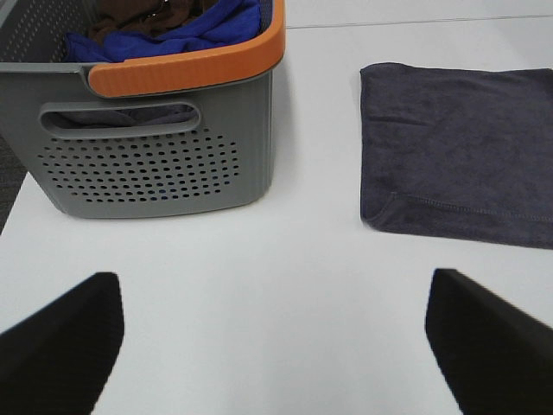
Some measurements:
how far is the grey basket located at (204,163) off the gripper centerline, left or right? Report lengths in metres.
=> left by 0.060 m
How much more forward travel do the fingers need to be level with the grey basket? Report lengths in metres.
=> 0.266 m
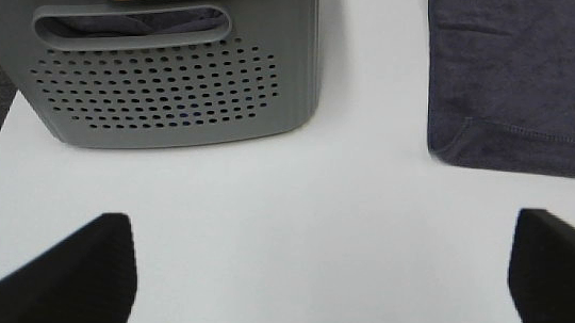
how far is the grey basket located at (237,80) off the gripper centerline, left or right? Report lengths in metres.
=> left by 0.058 m
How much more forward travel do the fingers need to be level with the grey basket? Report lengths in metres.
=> 0.266 m
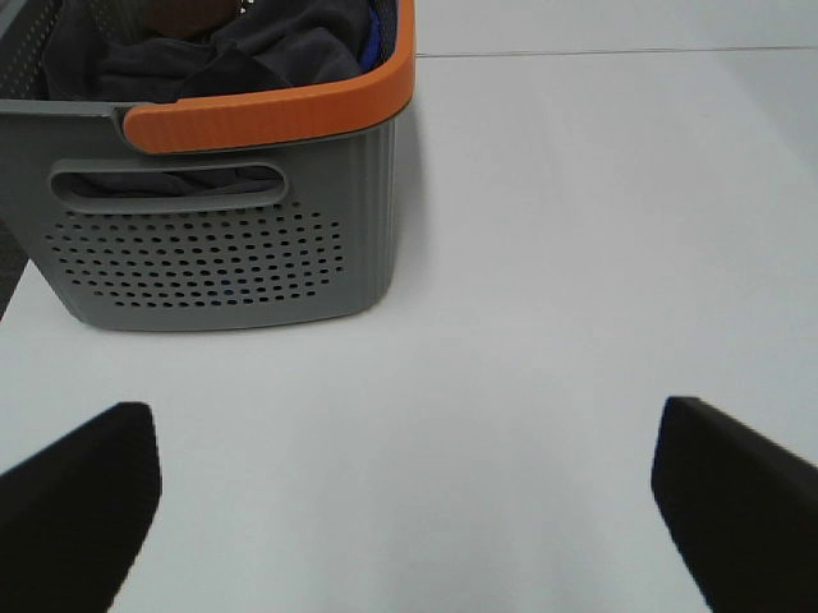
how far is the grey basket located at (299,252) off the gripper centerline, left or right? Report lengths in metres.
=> left by 0.062 m
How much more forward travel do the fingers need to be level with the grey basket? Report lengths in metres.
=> 0.266 m
